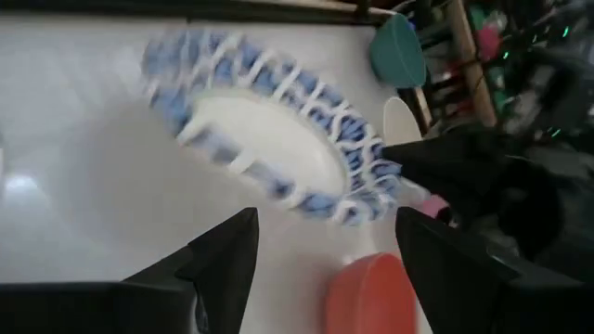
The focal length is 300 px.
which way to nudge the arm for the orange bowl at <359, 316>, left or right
For the orange bowl at <359, 316>, it's right.
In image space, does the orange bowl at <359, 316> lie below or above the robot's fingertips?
The orange bowl at <359, 316> appears below the robot's fingertips in the photo.
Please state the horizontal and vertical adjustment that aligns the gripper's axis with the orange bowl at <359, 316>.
Shift 0.051 m to the right and 0.190 m down.
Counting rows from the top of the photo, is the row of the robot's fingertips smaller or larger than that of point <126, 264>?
The row number is smaller for the robot's fingertips.
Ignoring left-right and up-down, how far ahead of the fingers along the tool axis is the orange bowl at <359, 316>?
Roughly 0.142 m ahead of the tips.
